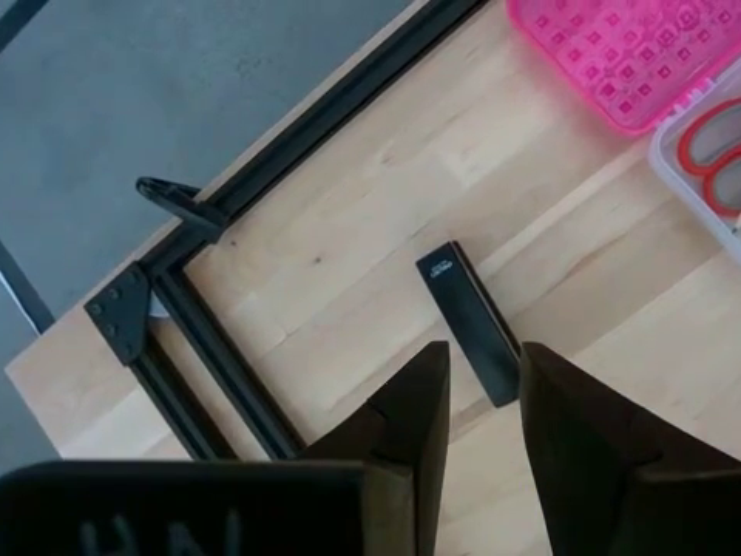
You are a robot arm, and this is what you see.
Prompt: Where would the pink lid land, top or bottom, once the image is given a quarter-turn counterclockwise?
Response: top

Prompt: Suppose the pink lid gets nudged to the left in the picture; would it end up more centred?
Response: yes

